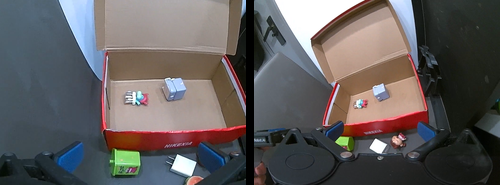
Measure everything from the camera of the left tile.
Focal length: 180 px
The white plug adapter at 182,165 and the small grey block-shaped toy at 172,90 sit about 18.4 cm from each other.
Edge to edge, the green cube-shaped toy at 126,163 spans 6.2 cm.
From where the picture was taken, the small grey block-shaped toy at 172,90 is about 43.5 cm away.
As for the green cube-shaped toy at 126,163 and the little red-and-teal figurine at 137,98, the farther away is the little red-and-teal figurine.
